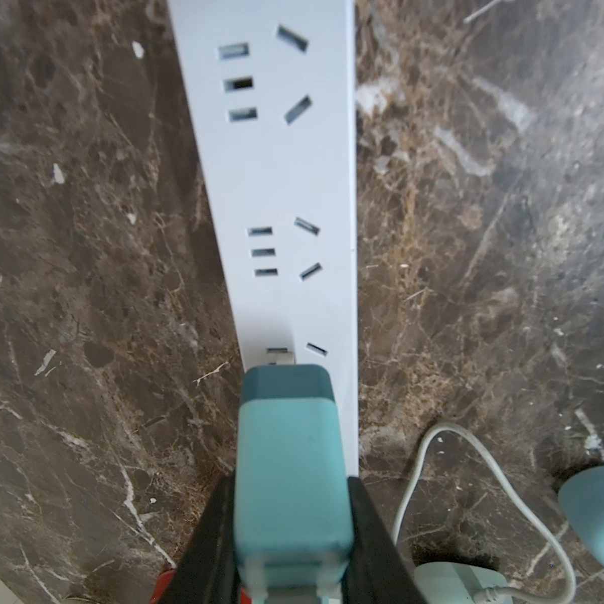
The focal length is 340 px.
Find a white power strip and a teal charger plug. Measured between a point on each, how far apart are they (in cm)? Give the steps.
White power strip: at (265, 55), depth ≈ 8.1 cm
Teal charger plug: at (291, 500), depth ≈ 7.2 cm
Difference across the image ≈ 9.5 cm
Depth difference = 8.1 - 7.2 = 0.9 cm
Total distance = √(difference across the image² + depth difference²) = √(9.5² + 0.9²) = 9.5 cm
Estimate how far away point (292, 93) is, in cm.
8.4
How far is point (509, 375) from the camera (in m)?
0.152
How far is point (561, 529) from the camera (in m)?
0.198
